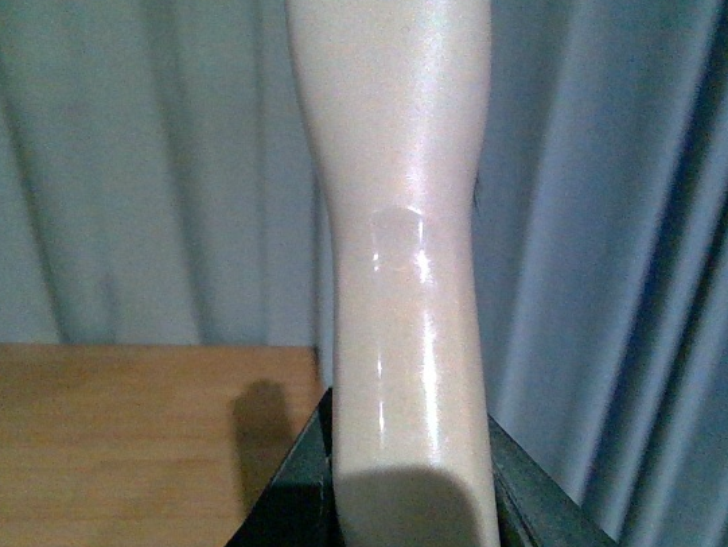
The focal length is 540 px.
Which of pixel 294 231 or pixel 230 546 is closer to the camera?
pixel 230 546

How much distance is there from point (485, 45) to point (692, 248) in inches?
24.57

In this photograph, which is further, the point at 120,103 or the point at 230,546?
the point at 120,103

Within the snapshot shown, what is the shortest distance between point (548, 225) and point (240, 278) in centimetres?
38.0

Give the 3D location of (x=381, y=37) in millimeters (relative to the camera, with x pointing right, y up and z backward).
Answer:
(3, 40, -91)

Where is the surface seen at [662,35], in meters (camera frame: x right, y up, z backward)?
(0.294, 0.234, -0.538)

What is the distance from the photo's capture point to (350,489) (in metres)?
0.072

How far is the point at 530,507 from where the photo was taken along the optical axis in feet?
0.227

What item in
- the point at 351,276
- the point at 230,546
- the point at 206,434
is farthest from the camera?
the point at 206,434

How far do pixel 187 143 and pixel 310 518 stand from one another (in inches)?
23.16

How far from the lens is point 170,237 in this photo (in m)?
0.650

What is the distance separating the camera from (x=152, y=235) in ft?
2.123

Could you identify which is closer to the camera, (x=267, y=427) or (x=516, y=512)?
(x=516, y=512)

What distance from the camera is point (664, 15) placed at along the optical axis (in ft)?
1.743

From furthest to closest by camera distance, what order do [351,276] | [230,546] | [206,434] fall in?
[206,434], [351,276], [230,546]

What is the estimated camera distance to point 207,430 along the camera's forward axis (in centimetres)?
54.4

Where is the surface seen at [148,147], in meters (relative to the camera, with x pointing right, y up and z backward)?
(-0.241, 0.141, -0.595)

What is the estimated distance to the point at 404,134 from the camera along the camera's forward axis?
0.087m

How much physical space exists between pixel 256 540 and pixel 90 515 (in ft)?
1.492

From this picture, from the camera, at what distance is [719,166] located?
0.565m

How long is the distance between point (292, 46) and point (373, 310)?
55mm

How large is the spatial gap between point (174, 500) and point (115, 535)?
54 millimetres

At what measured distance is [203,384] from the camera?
61.5cm
